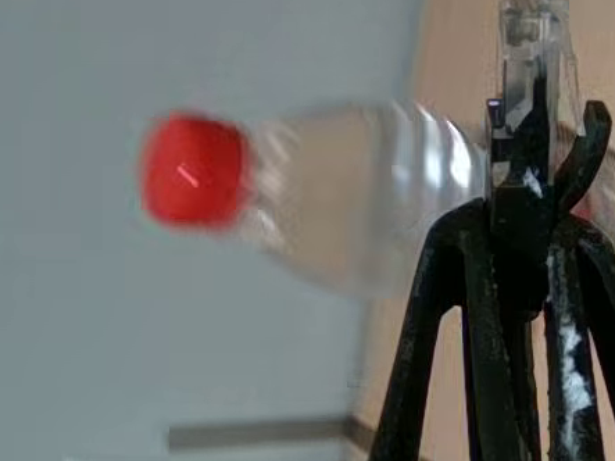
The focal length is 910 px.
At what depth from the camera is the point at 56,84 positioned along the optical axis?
0.415m

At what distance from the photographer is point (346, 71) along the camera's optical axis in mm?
483

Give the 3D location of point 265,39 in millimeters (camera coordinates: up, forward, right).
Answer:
(93, 459, -19)

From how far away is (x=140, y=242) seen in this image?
17.32 inches

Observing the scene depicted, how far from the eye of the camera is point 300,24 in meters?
0.467

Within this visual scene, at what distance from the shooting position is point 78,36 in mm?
416

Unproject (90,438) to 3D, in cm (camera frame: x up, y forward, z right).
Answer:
(-9.7, 43.7, -9.9)

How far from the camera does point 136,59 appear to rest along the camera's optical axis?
0.429 meters

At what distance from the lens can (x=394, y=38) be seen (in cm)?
49.5

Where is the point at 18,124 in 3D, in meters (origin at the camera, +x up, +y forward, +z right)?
(0.044, 0.409, -0.120)

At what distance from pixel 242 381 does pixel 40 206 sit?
0.132m

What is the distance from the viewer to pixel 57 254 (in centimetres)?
42.2

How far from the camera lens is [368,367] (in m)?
0.515

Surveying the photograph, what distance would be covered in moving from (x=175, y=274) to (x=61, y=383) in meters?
0.071

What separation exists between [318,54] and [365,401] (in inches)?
7.64

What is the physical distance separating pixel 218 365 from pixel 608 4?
0.838 ft
